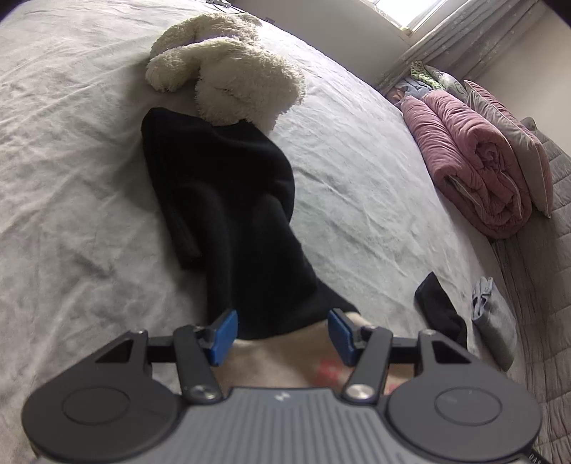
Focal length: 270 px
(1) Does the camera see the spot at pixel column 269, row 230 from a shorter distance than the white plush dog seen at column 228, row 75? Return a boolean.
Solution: True
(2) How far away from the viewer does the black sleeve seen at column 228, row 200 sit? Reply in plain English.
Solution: The camera sees the black sleeve seen at column 228, row 200 at a depth of 22.2 cm.
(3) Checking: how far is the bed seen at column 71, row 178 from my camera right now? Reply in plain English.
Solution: The distance between the lens and the bed seen at column 71, row 178 is 16.6 cm.
